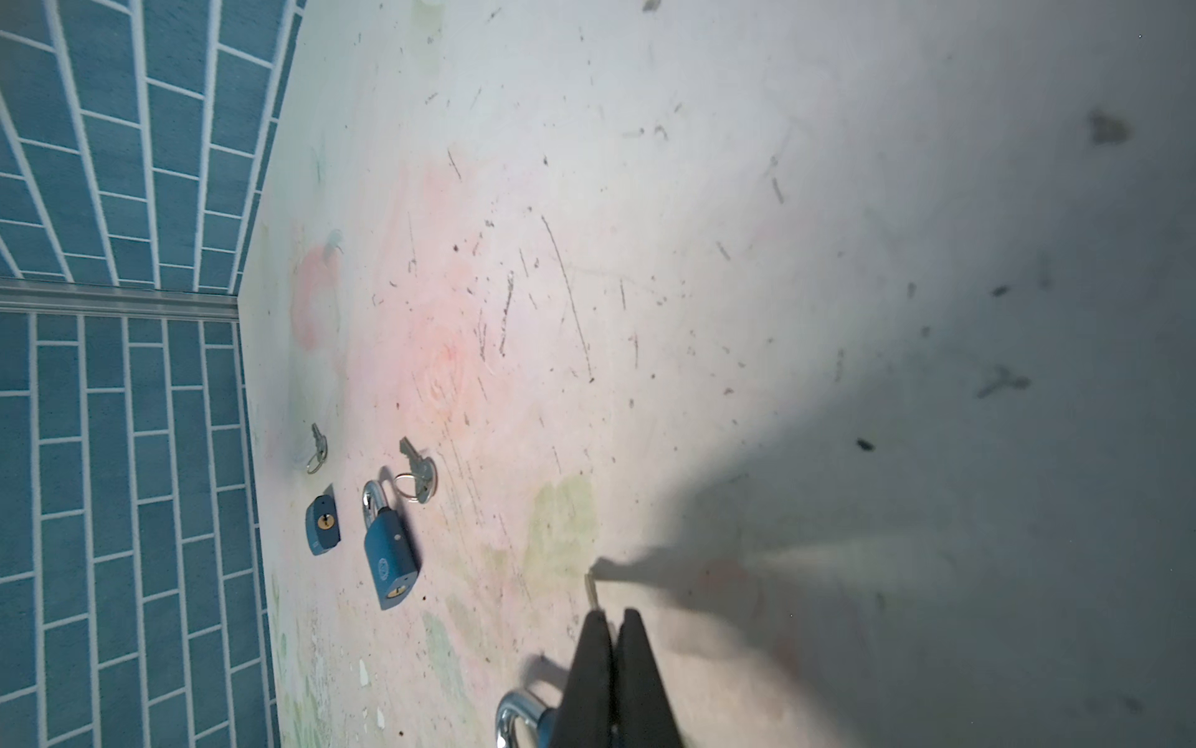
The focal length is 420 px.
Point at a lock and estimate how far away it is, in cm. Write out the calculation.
Pixel: (321, 510)
Edge pixels: (317, 497), (326, 551)
Size in the image = sqrt((326 - 317)**2 + (551 - 497)**2) = 55 px
Physical size ~ 3.9 cm
Depth = focal length * physical size / size in the image = 420 * 3.9 / 55 = 29.8 cm
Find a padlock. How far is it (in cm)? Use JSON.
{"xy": [388, 549], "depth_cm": 21.2}
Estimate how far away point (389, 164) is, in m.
0.219
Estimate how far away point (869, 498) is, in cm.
7.5
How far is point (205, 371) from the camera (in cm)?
68.0
